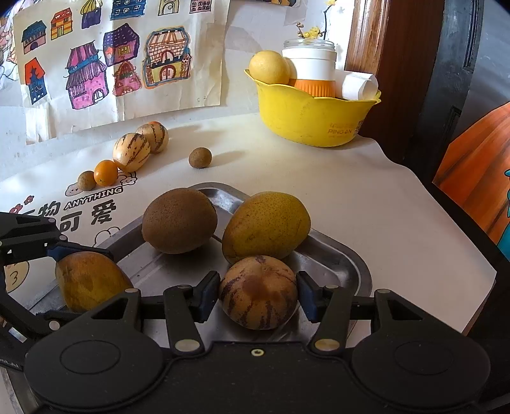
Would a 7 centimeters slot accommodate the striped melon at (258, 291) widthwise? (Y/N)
Y
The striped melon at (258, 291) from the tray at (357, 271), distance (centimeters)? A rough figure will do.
9 centimeters
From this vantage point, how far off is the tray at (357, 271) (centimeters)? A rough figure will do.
17 centimeters
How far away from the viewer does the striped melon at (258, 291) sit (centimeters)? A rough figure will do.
12 centimeters
